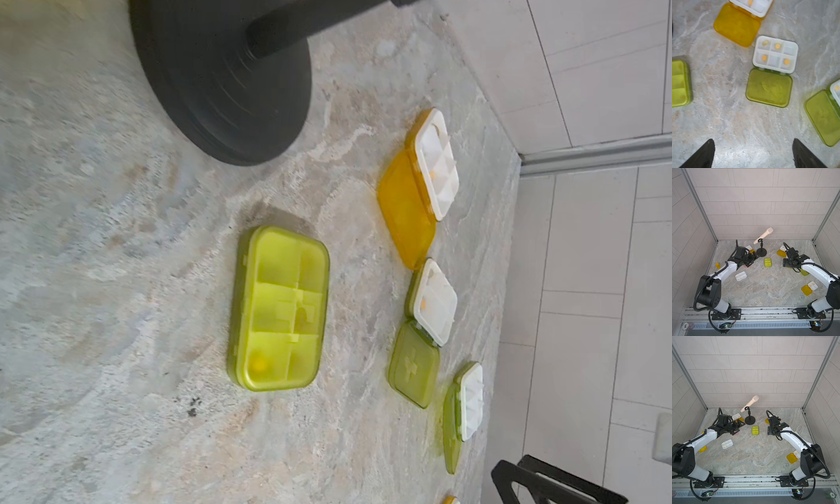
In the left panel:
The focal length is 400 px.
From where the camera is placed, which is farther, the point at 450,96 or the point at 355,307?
the point at 450,96

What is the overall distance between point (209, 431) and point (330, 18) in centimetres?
21.1

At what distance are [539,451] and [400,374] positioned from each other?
0.422 meters

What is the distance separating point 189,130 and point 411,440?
36.0cm

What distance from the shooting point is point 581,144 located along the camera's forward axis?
654 millimetres

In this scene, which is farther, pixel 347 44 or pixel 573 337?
pixel 573 337

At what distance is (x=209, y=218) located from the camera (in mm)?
227

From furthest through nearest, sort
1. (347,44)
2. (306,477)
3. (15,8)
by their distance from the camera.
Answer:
(347,44)
(306,477)
(15,8)

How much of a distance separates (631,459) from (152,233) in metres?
0.697

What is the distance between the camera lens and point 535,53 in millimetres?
505

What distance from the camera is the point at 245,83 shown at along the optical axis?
22.6cm

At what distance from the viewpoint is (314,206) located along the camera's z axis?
0.294m

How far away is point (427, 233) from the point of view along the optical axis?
15.99 inches

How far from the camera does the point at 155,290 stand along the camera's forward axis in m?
0.201

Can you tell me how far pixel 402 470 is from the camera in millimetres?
402

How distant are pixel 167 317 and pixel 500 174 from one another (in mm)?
549

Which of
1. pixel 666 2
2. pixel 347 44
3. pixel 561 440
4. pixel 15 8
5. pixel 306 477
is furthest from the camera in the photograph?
pixel 561 440

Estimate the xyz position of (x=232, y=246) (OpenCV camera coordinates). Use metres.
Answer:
(-0.062, -0.001, 0.239)

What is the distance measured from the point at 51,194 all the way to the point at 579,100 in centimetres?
61.9

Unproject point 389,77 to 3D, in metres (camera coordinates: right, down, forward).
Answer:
(0.046, -0.139, 0.370)

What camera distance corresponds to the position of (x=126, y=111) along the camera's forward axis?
0.195 m

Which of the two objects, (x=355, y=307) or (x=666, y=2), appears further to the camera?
(x=666, y=2)

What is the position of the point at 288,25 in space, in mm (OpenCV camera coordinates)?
(-23, -99, 205)
